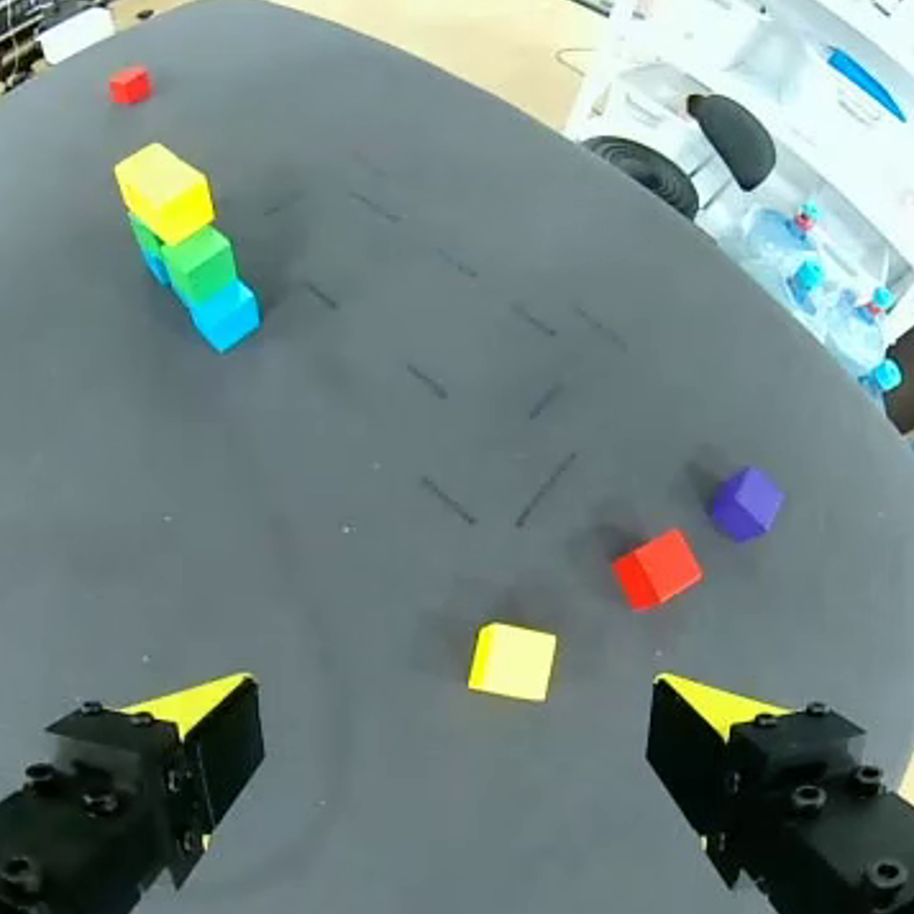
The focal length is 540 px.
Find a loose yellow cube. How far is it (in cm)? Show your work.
Location: (513, 661)
Opposite edges: (506, 698), (519, 624)
Size in the image = √((519 - 506)² + (698 - 624)²) = 75 px
Actual size ≈ 3.3 cm
Depth = focal length × actual size / size in the image = 540 × 3.3 / 75 = 23.8 cm
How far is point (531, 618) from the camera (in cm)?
27.0
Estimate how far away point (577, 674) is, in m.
0.265
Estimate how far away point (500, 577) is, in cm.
27.4
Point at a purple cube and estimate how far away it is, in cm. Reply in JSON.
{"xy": [746, 503], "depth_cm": 28.2}
